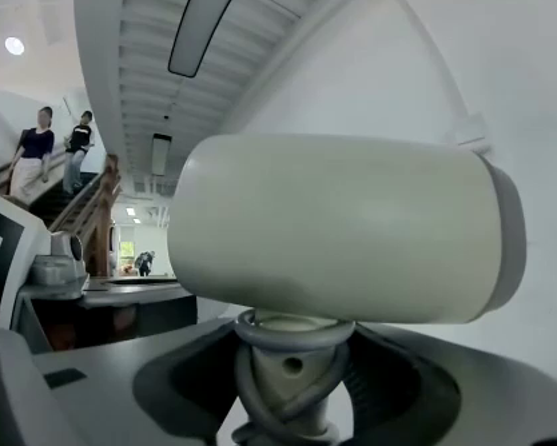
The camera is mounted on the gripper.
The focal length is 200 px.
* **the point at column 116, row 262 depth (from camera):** 435 cm.
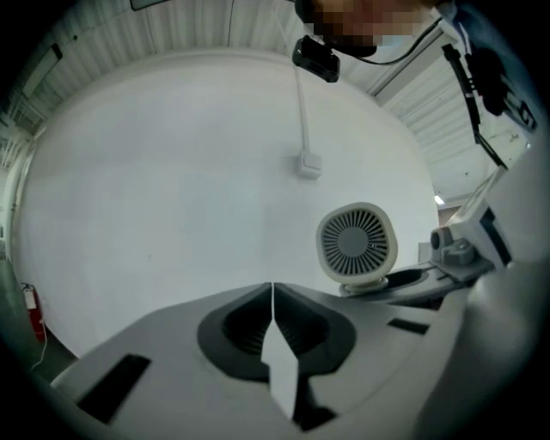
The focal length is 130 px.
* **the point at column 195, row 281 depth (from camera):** 33 cm.
